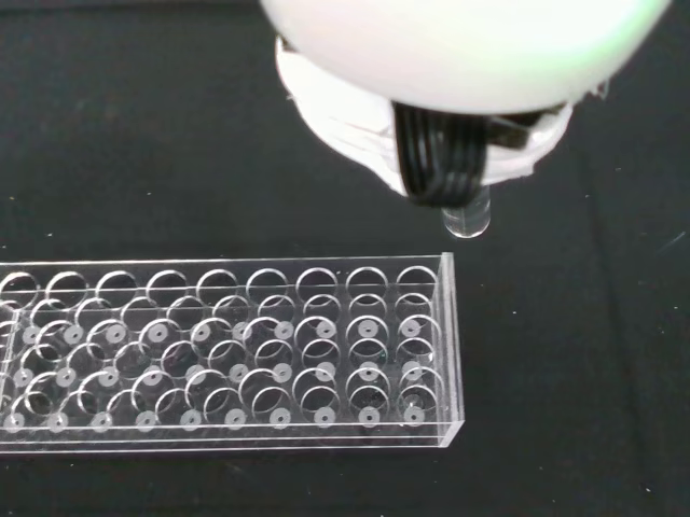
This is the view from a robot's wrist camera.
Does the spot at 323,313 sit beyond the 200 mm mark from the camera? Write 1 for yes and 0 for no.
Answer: 1
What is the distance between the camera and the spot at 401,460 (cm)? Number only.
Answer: 34.6
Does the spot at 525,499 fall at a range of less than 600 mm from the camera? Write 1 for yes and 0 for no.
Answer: 1
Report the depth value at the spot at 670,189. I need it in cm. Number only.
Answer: 41.1
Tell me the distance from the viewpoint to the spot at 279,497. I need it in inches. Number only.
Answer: 13.4
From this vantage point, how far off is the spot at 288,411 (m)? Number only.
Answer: 0.356
